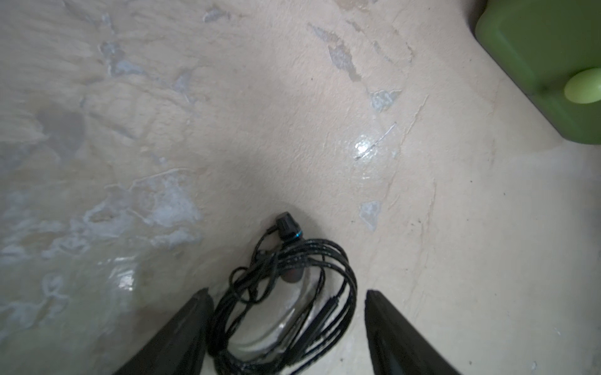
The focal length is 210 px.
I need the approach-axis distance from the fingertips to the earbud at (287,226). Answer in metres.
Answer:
0.018
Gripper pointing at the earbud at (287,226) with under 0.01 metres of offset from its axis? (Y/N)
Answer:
N
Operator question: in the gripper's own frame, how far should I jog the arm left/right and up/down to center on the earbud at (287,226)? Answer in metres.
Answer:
0.001 to the left, 0.025 up
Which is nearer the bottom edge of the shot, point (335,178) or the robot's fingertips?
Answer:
the robot's fingertips
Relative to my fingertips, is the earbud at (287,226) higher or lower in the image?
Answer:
higher
